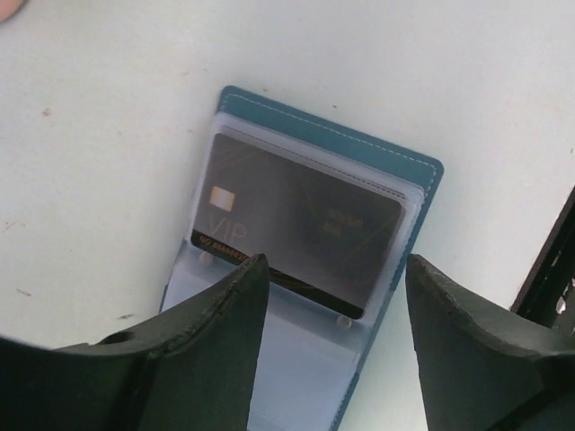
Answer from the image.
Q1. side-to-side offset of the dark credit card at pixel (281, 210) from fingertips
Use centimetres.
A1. 2.3 left

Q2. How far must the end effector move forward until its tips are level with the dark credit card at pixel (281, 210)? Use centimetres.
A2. 2.4

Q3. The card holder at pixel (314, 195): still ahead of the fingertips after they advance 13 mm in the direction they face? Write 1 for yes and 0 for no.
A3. 1

